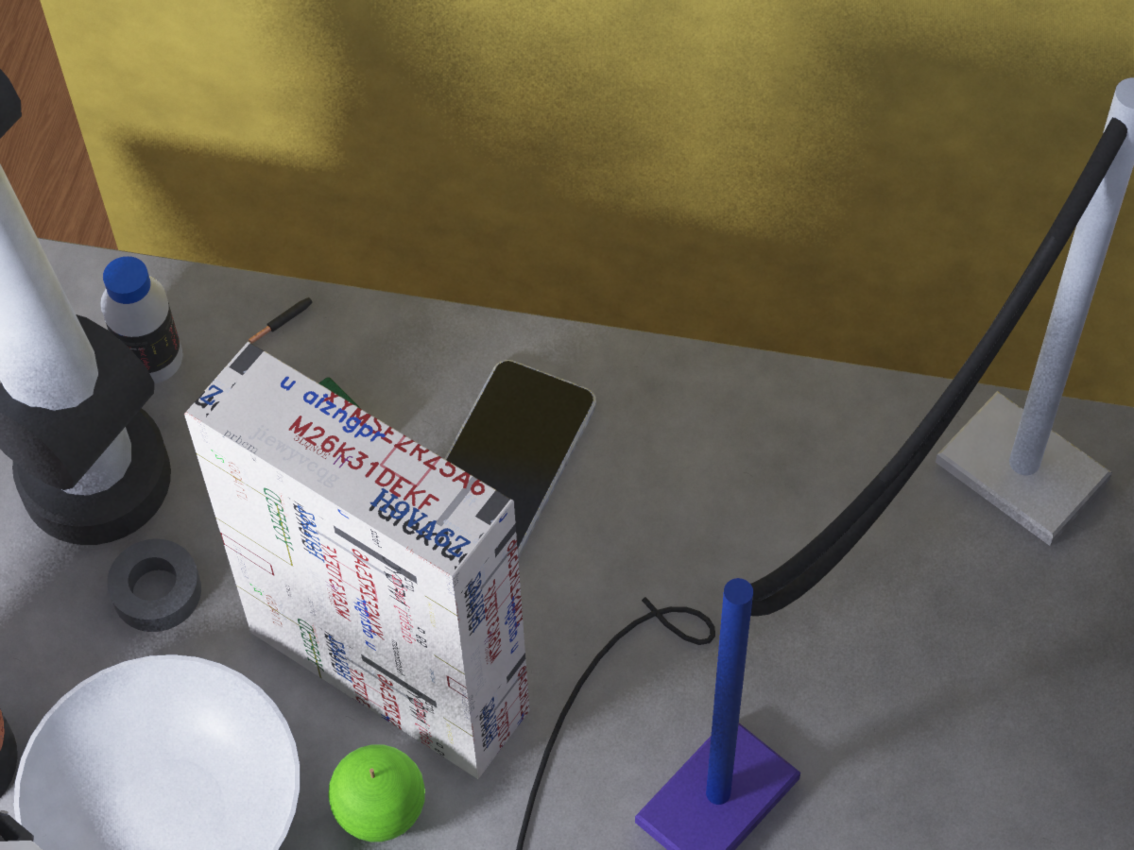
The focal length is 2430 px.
> Which one is farther, camera-wise: the box at (367,556) or the roll of tape?
[A] the box [B] the roll of tape
[B]
> Set the gripper width for the roll of tape: how wide is it?
[A] 0.09 m [B] 0.06 m
[B]
> Length of the straight line joining the bottle at (141,316) and the roll of tape at (164,606)?
[A] 0.32 m [B] 0.20 m
[B]
